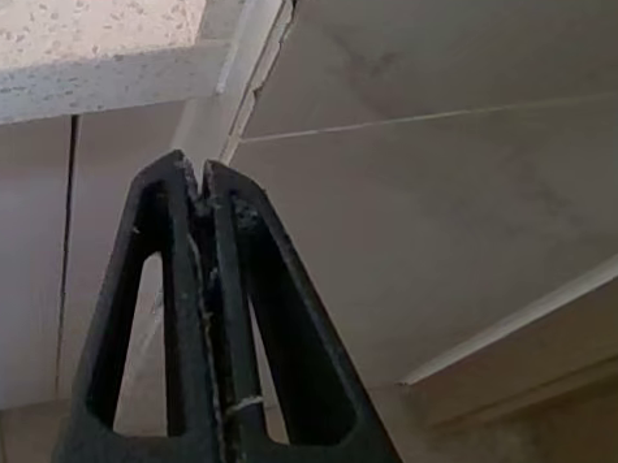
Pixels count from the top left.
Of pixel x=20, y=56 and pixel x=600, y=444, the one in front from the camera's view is pixel x=20, y=56.
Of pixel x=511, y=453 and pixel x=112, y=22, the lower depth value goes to pixel x=112, y=22.
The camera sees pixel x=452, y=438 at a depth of 46.6 inches.
